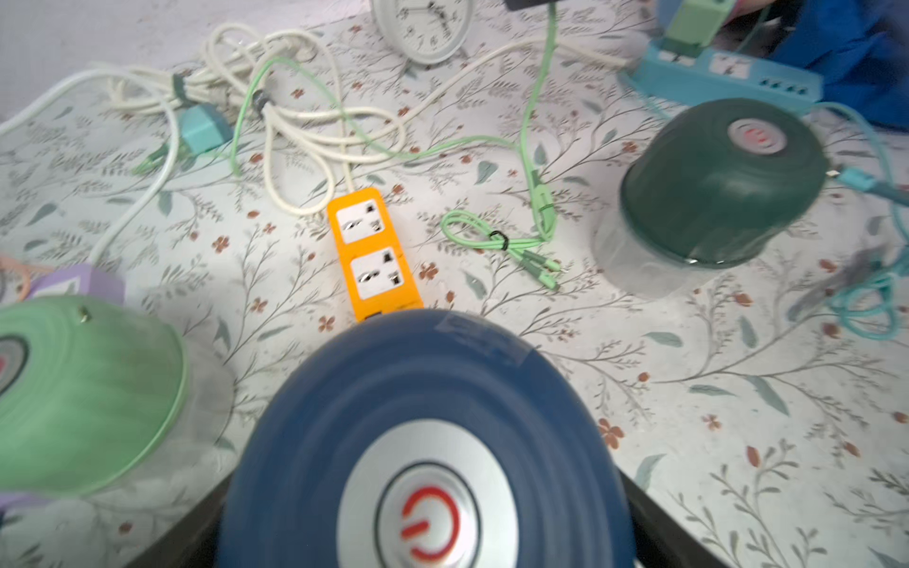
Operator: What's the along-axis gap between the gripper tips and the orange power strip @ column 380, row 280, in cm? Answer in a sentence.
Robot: Looking down the gripper's axis, the fingertips are behind the orange power strip @ column 380, row 280 by 14.6cm.
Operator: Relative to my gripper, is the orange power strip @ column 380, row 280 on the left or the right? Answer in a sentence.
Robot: In the photo, the orange power strip @ column 380, row 280 is found to the left of the gripper.
